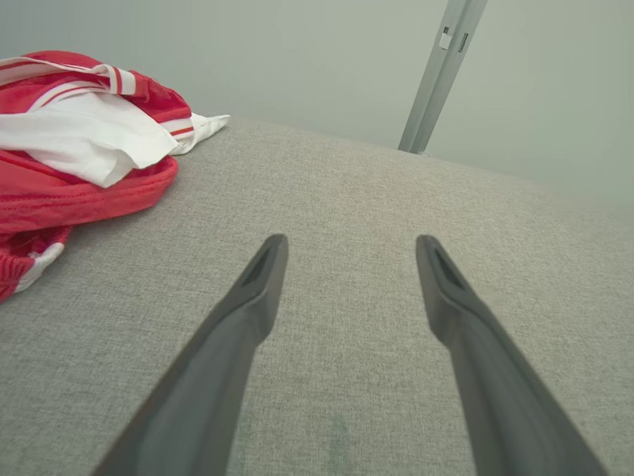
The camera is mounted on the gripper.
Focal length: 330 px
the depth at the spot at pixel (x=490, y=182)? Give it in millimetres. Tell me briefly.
In camera coordinates, the spot at pixel (x=490, y=182) has a depth of 376 millimetres.
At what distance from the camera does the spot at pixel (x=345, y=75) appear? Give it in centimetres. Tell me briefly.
The camera is separated from the spot at pixel (x=345, y=75) by 58 centimetres.
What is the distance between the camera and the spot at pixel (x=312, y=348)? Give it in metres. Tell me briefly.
The camera is separated from the spot at pixel (x=312, y=348) by 0.19 metres.
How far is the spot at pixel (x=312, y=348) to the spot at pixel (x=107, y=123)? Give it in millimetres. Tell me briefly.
distance from the spot at pixel (x=312, y=348) to the spot at pixel (x=107, y=123) is roughly 205 millimetres
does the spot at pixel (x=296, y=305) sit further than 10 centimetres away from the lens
yes
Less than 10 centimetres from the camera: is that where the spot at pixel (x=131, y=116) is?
no
